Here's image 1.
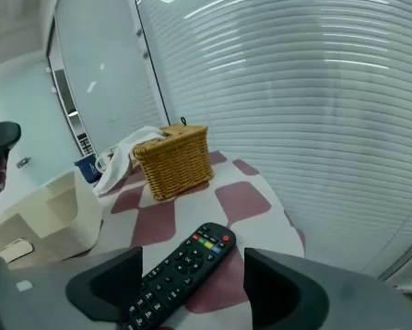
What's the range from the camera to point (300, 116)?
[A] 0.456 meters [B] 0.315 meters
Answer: B
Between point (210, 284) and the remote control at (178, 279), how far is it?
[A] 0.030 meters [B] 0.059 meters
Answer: A
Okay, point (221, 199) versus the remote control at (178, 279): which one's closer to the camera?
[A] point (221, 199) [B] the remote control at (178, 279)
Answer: B
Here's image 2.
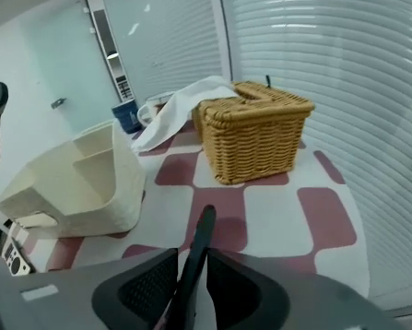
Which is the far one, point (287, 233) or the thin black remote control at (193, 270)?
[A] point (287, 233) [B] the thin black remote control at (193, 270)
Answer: A
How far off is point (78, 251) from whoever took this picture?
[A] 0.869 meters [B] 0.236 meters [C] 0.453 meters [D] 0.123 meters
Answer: D
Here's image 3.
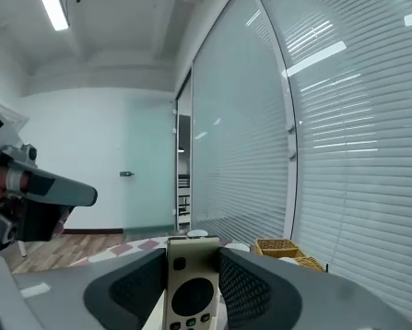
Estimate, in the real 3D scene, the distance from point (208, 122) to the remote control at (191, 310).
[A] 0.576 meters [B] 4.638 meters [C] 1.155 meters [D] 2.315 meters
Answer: C
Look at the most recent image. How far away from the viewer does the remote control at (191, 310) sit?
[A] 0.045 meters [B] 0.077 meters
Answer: B
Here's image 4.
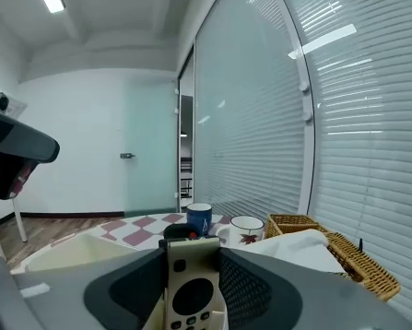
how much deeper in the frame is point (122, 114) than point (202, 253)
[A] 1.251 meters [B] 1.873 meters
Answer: B
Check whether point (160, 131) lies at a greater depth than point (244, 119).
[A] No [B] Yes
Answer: B
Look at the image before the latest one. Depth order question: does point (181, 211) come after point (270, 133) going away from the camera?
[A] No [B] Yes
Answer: B
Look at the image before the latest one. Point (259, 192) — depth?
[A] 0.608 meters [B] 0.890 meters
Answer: A
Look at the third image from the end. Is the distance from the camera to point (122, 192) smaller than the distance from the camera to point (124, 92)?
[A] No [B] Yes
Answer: B
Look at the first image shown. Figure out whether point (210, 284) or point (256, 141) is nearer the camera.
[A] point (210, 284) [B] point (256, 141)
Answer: A
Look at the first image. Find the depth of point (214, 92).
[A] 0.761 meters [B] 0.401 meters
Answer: B
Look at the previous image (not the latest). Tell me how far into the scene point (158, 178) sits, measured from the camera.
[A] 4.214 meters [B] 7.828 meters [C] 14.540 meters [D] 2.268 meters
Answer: D
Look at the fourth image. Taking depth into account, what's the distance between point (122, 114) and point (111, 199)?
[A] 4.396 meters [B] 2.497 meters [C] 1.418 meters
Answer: C
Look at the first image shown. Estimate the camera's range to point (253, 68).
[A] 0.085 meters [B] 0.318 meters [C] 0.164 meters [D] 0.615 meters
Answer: B
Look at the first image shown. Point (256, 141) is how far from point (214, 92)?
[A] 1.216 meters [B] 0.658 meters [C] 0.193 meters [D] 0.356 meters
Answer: C
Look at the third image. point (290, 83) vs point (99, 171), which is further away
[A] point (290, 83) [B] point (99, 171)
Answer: B
